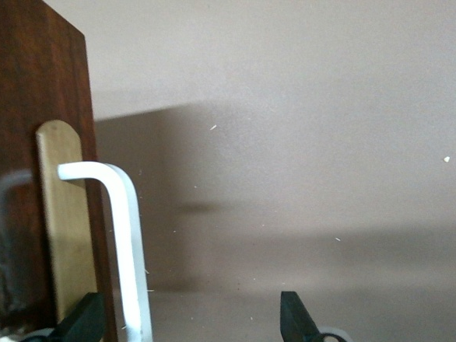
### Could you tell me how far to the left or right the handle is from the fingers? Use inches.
left by 1.2 inches

